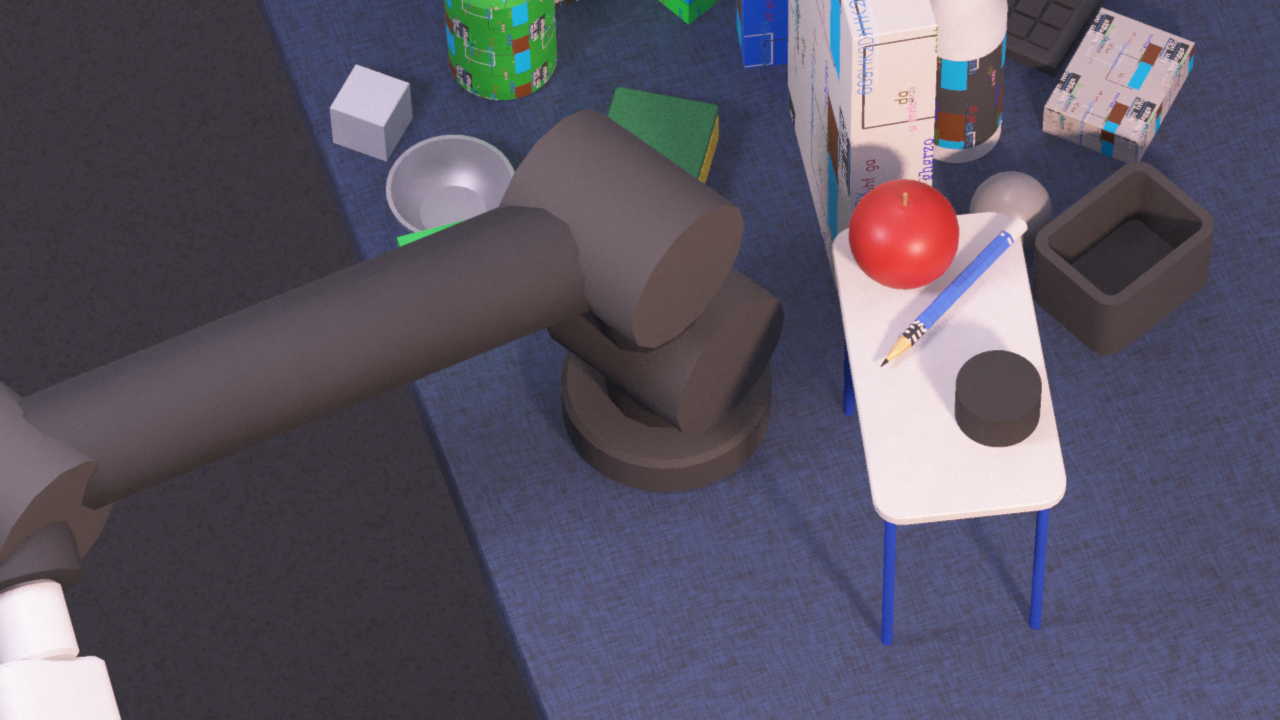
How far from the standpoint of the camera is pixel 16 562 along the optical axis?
11.065ft

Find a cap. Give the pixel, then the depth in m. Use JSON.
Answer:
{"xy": [998, 398], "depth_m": 3.434}

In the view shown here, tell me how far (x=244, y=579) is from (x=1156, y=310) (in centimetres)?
99.2

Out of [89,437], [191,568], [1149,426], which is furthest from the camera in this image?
[191,568]

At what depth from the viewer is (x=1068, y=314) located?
3.691 metres

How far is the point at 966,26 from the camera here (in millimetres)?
3671

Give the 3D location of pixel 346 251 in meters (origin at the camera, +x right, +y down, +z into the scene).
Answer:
(-0.235, -0.087, 4.601)

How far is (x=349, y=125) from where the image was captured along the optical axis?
3.776m

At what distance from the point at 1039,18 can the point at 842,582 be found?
17.93 inches

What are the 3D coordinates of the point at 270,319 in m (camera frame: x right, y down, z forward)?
(-0.219, -0.024, 3.416)

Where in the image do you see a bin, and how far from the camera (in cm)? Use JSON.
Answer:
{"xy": [1122, 258], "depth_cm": 373.3}

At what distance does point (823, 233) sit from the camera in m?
3.743

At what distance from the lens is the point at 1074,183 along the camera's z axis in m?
3.772

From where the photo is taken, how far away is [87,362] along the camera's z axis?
4545mm

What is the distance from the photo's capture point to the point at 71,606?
4.416 m

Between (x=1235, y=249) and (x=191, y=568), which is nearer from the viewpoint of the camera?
(x=1235, y=249)

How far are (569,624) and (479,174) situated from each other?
346 mm

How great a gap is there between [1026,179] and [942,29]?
4.56 inches
